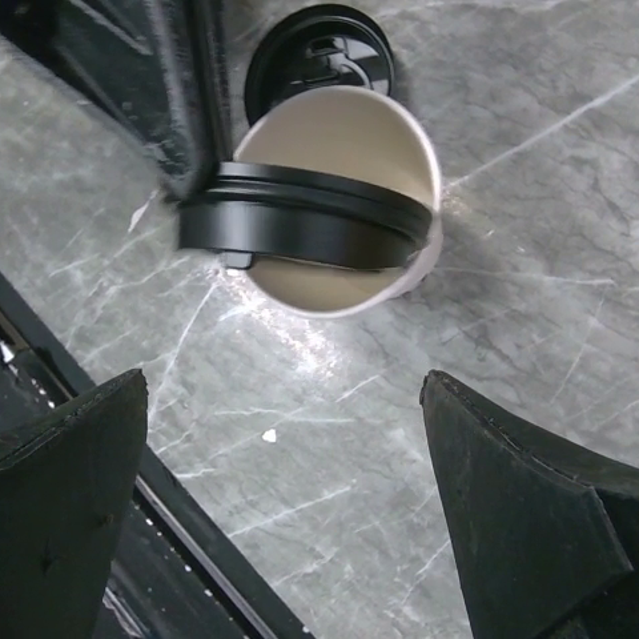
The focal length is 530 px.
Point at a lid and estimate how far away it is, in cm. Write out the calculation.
Location: (328, 45)
Edges: (248, 72), (387, 42)
Apparent size = √((387 - 248)² + (72 - 42)²) = 142 px
Physical size ≈ 8.4 cm
Depth = focal length × physical size / apparent size = 530 × 8.4 / 142 = 31.4 cm
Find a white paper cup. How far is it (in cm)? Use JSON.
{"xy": [349, 132], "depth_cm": 20.6}
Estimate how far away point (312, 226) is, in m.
0.14
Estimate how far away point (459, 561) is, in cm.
11.6
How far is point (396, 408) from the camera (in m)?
0.30
